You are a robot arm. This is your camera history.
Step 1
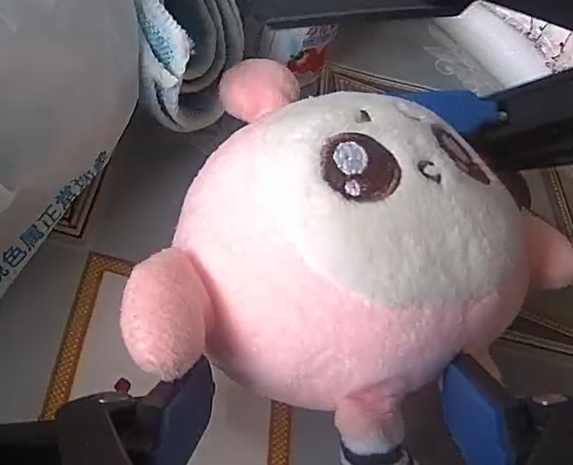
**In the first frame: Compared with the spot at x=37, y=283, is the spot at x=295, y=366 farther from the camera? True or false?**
False.

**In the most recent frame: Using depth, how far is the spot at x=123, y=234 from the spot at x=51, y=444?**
About 11.6 centimeters.

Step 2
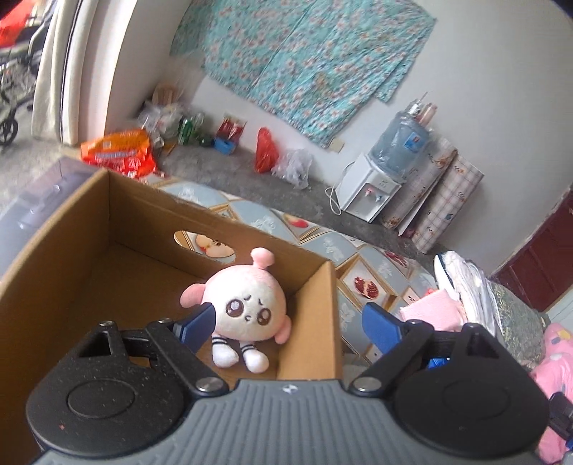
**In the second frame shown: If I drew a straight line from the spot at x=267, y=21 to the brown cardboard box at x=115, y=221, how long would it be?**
About 154.0 centimeters.

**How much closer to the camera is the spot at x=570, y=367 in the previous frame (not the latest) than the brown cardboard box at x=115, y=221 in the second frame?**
7.3 centimeters.

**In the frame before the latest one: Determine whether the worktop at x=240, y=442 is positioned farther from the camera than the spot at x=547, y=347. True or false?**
False.

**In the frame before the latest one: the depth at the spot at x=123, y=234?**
About 20.2 centimeters.

